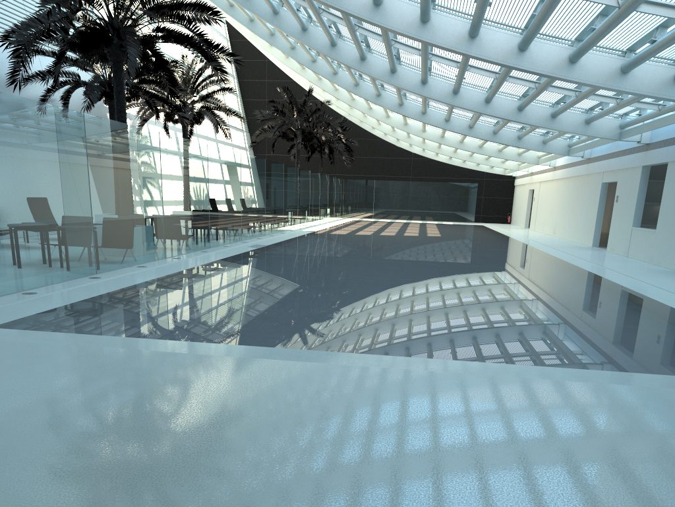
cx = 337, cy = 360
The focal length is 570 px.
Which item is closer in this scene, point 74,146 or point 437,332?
point 437,332

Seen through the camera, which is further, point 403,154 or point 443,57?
point 403,154

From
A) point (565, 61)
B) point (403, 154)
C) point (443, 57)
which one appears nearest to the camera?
point (565, 61)

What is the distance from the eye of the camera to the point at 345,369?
509 cm

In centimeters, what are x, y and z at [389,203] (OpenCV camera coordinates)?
(363, -1101, 4037)

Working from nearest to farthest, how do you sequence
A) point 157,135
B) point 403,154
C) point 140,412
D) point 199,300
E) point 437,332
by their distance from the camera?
point 140,412, point 437,332, point 199,300, point 157,135, point 403,154

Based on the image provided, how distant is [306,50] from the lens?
68.3 feet

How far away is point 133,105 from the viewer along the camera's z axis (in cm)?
2288

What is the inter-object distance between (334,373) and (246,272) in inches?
271

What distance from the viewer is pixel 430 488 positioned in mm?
3039

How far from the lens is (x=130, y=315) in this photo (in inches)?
283

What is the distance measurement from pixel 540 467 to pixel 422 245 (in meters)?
16.9

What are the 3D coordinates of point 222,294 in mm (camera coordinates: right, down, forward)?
(-1771, -1012, 8846)

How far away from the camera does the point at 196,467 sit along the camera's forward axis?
125 inches

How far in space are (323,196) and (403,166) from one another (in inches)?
428

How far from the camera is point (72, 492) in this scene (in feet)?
9.43

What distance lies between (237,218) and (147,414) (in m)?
14.7

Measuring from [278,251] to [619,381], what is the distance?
39.6 feet

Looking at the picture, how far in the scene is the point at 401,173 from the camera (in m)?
41.0

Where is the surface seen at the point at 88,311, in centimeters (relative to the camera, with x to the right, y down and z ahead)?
(-316, -62, 729)

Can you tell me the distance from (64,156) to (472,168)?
35034mm

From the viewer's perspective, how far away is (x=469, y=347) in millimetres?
6183

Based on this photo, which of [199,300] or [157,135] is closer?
[199,300]
